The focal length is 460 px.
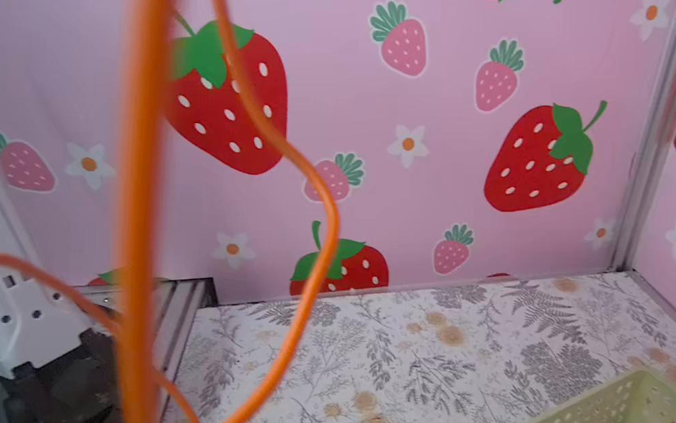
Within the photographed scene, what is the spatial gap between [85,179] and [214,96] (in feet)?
0.700

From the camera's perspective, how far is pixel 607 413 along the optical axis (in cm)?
42.7

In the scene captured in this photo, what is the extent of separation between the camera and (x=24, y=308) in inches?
15.24

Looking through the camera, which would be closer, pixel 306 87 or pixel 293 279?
pixel 306 87

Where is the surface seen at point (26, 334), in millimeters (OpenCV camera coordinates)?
(-233, 91, 389)

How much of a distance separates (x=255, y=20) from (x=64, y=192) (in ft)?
1.145

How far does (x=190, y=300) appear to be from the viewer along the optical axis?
727mm

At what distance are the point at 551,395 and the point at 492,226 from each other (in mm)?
304

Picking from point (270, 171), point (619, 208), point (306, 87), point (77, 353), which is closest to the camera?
point (77, 353)

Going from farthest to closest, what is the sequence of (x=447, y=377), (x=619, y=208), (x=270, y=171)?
1. (x=619, y=208)
2. (x=270, y=171)
3. (x=447, y=377)

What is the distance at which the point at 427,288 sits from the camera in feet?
2.344

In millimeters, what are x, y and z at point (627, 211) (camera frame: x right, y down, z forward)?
(510, -1, 736)

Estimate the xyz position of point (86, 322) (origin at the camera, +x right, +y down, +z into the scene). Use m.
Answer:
(-0.206, 0.090, 0.418)

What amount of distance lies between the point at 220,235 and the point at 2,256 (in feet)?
1.206

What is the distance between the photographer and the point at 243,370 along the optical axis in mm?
592

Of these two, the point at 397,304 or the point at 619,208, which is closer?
the point at 397,304

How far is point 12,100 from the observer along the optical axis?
65.7cm

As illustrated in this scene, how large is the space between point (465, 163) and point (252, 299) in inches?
16.08

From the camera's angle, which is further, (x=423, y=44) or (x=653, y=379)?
(x=423, y=44)

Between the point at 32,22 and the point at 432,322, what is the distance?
0.602 meters

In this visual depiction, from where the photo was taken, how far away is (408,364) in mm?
574

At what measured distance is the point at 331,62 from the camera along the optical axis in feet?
2.101

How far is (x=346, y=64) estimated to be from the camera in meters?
0.642
